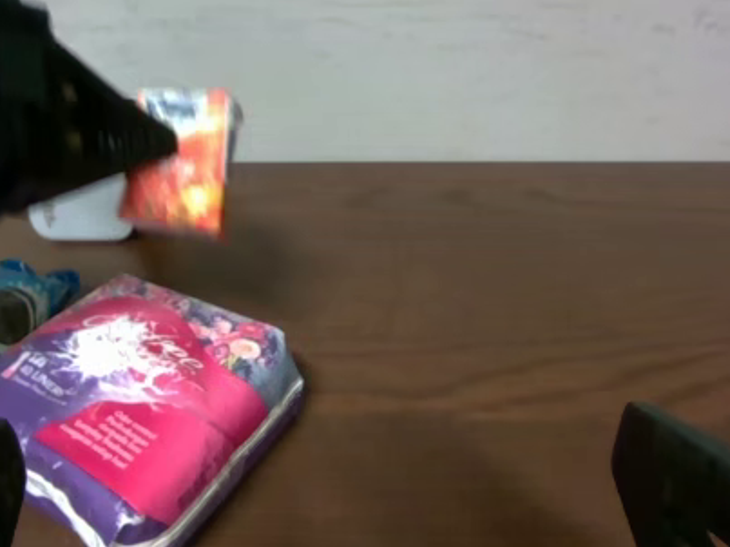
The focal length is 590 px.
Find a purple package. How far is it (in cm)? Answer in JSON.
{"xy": [144, 392], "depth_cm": 25.5}
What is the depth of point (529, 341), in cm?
36.1
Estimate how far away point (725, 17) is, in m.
0.515
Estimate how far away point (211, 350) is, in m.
0.282
